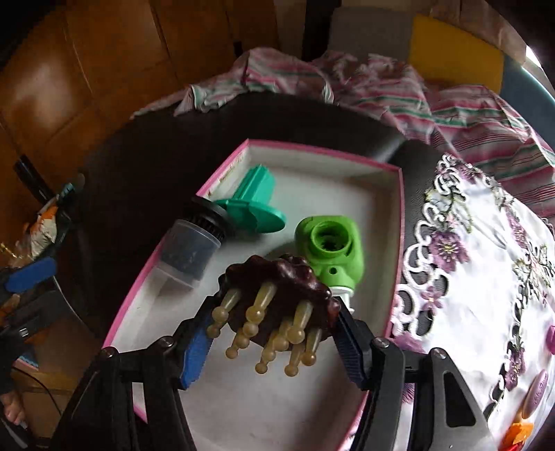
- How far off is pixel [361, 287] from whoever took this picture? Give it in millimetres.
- The depth is 158 millimetres.
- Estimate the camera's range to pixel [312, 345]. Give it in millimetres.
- 85 millimetres from the camera.
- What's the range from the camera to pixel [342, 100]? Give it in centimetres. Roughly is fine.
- About 46 centimetres.
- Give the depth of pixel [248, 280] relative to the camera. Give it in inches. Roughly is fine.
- Looks like 4 inches.
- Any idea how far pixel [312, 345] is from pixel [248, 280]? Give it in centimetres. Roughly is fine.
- Straight line: 4 centimetres.
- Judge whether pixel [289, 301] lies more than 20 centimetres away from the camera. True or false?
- false
